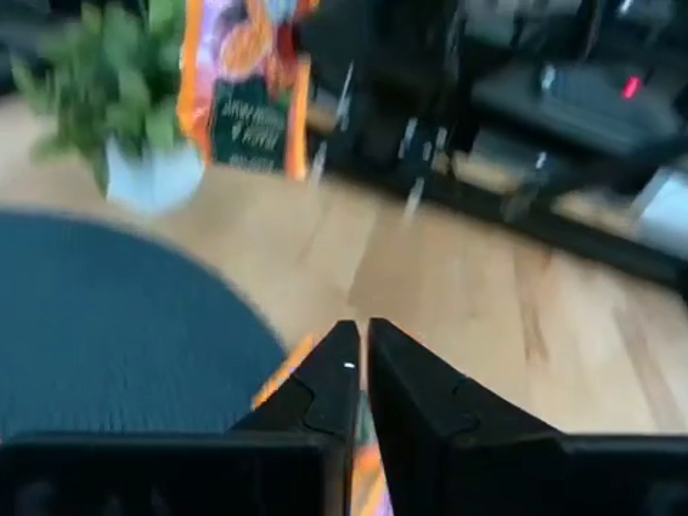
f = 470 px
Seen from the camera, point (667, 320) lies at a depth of 0.458 m.
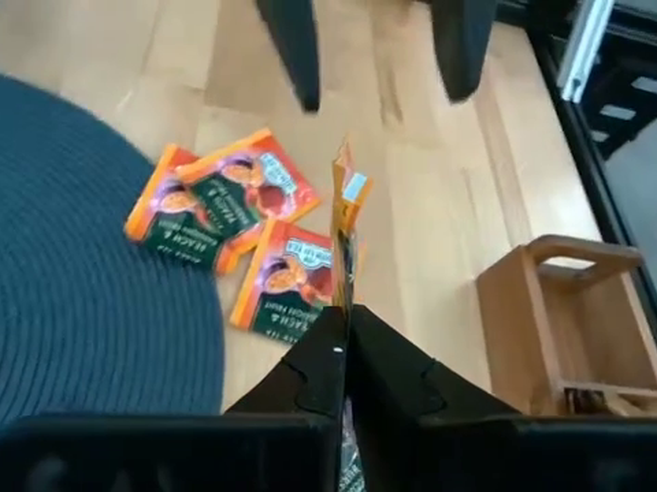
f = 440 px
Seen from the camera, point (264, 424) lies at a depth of 0.034 m.
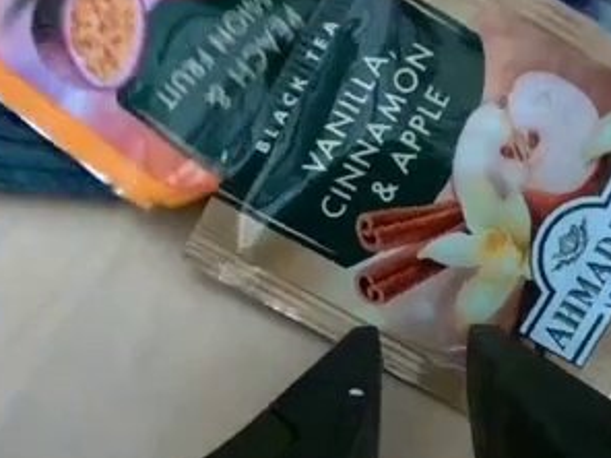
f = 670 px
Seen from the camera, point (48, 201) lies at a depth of 0.110 m.
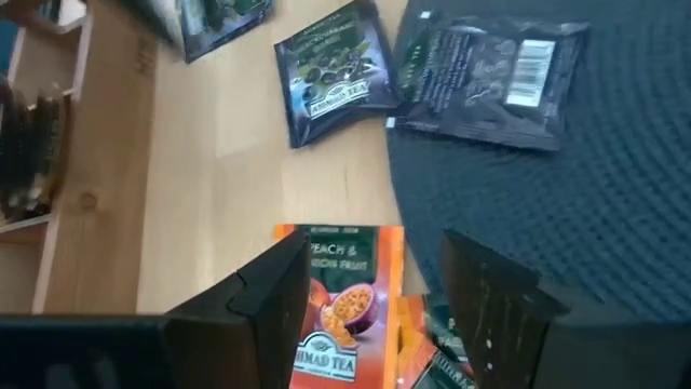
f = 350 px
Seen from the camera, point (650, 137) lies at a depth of 0.129 m.
